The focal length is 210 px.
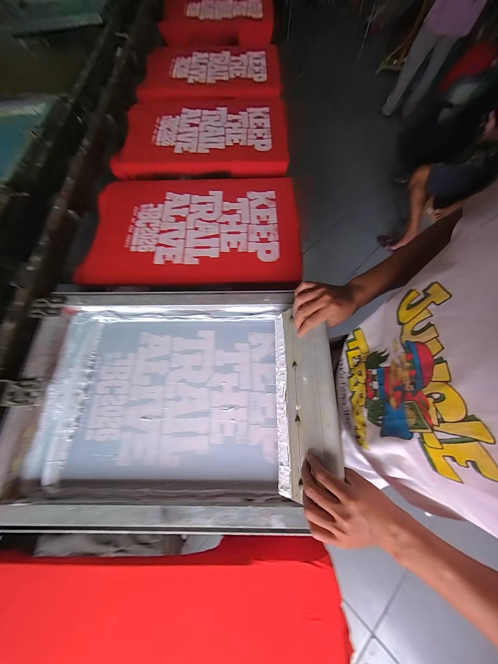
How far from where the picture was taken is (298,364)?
41.2 cm

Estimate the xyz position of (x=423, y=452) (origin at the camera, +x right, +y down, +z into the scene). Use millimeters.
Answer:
(170, 117, 207)

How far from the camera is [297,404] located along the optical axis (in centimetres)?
39.2

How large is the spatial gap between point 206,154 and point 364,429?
37.26 inches

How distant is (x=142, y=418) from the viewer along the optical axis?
1.479 feet

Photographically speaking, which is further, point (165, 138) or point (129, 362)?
point (165, 138)

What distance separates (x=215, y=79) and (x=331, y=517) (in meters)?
1.51

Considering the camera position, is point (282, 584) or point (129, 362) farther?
point (129, 362)

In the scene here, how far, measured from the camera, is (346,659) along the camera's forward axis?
344mm

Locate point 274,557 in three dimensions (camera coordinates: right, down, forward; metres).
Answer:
(0.045, 0.394, 0.372)

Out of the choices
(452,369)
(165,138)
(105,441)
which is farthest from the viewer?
(165,138)

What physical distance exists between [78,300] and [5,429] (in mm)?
298

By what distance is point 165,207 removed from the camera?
0.67m

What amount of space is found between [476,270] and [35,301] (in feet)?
2.61

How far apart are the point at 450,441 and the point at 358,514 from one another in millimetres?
163

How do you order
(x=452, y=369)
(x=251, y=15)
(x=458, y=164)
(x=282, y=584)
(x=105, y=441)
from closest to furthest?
(x=452, y=369)
(x=282, y=584)
(x=105, y=441)
(x=251, y=15)
(x=458, y=164)

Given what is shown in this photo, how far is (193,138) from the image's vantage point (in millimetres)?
776

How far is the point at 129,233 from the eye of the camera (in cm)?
63.1

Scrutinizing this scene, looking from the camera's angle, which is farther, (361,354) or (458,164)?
(458,164)

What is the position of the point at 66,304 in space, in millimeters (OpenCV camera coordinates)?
(-446, -68, 520)

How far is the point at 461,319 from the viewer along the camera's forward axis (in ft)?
0.59

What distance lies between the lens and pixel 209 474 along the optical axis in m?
0.41

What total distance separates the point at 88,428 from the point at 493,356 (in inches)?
24.40
